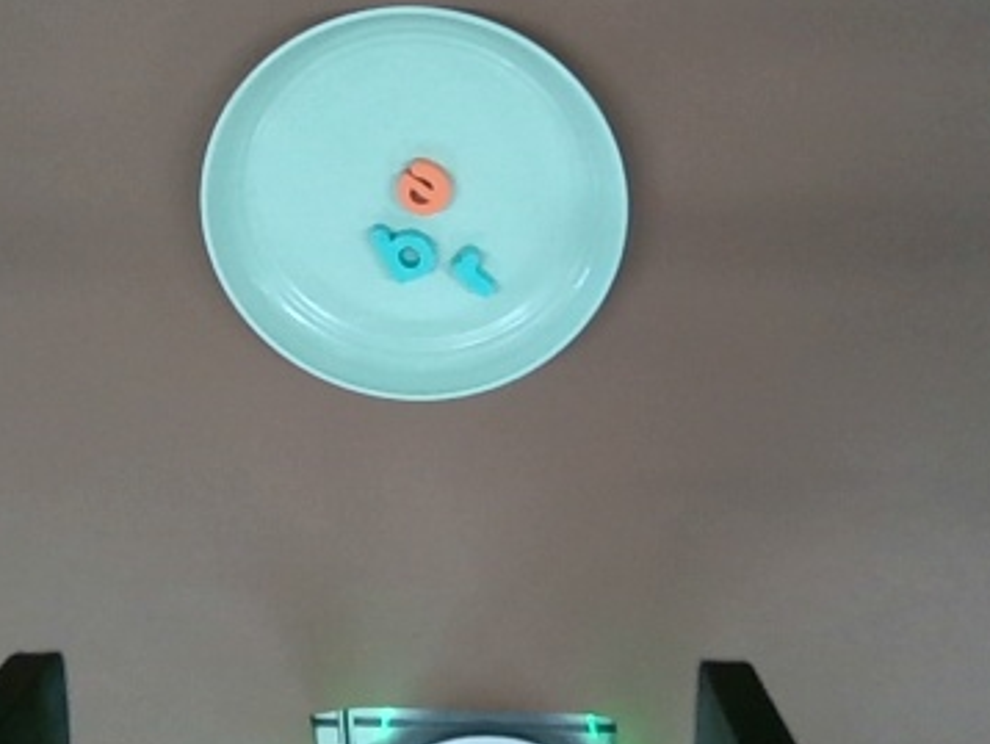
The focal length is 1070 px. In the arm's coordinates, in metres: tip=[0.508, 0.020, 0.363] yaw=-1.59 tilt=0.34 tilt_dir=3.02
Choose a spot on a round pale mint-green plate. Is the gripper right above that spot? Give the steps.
Round pale mint-green plate: at (380, 89)
Where the gripper would land: (456, 76)
Error right in the image: about -0.035 m
Error up in the image: about -0.006 m
Image right, in the arm's axes = (cos(yaw), sin(yaw)) = (cos(-1.59), sin(-1.59)) = (-0.019, -1.000)
Image up, in the arm's axes = (-sin(yaw), cos(yaw)) = (1.000, -0.019)
Move = error right * image right + error up * image up = -0.035 * (-0.019, -1.000) + (-0.006) * (1.000, -0.019) = (-0.005, 0.035) m
Goal = tip + move = (0.508, 0.020) + (-0.005, 0.035) = (0.503, 0.055) m
Distance to move = sqrt((-0.005)^2 + 0.035^2) = 0.035 m
Lined up (within 0.02 m)? 0.035 >= 0.02, so no
